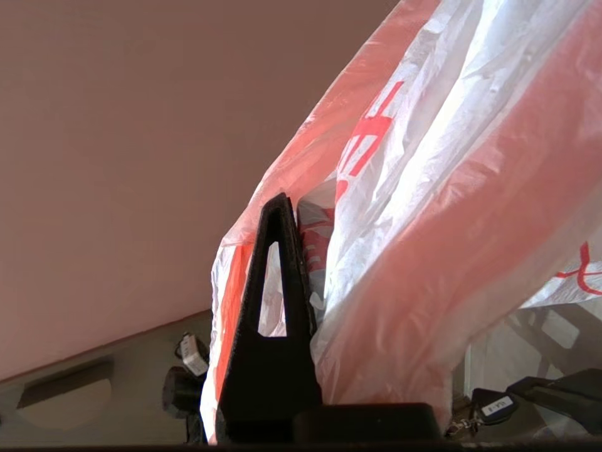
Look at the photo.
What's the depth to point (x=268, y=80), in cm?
about 64.0cm
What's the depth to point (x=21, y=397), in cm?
about 71.4cm
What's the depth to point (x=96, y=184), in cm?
about 61.1cm
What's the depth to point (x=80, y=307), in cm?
about 68.4cm
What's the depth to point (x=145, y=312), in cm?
about 73.7cm
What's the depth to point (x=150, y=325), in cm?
about 75.4cm
